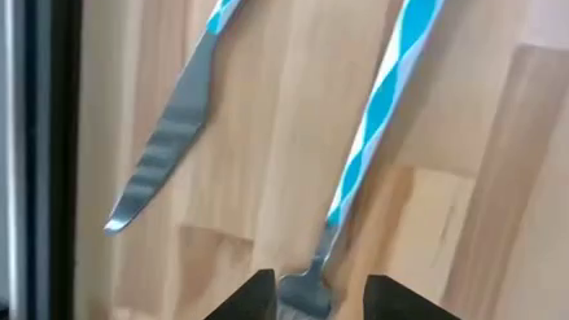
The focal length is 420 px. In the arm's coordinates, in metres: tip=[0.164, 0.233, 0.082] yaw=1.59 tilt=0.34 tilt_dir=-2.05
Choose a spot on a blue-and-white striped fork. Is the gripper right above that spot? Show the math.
Blue-and-white striped fork: pixel (375, 121)
Spot straight below the gripper: (361, 225)
Error right in the image ≈ 0.005 m
Error up in the image ≈ 0.045 m
Image right, in the arm's axes = (cos(yaw), sin(yaw)) = (cos(1.59), sin(1.59)) = (-0.019, 1.000)
Image up, in the arm's axes = (-sin(yaw), cos(yaw)) = (-1.000, -0.019)
Move = error right × image right + error up × image up = 0.005 × (-0.019, 1.000) + 0.045 × (-1.000, -0.019) = (-0.045, 0.004) m
New position = tip + move = (0.164, 0.233) + (-0.045, 0.004) = (0.119, 0.237) m
Distance to move = √((-0.045)² + 0.004²) = 0.045 m
Lined up (within 0.02 m)? 0.045 ≥ 0.02, so no
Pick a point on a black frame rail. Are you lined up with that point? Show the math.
Black frame rail: pixel (34, 172)
Spot straight below the gripper: (361, 225)
Error right in the image ≈ -0.156 m
Error up in the image ≈ 0.022 m
Image right, in the arm's axes = (cos(yaw), sin(yaw)) = (cos(1.59), sin(1.59)) = (-0.019, 1.000)
Image up, in the arm's axes = (-sin(yaw), cos(yaw)) = (-1.000, -0.019)
Move = error right × image right + error up × image up = -0.156 × (-0.019, 1.000) + 0.022 × (-1.000, -0.019) = (-0.019, -0.156) m
New position = tip + move = (0.164, 0.233) + (-0.019, -0.156) = (0.145, 0.077) m
Distance to move = √((-0.019)² + (-0.156)²) = 0.157 m
Lined up (within 0.02 m)? 0.157 ≥ 0.02, so no
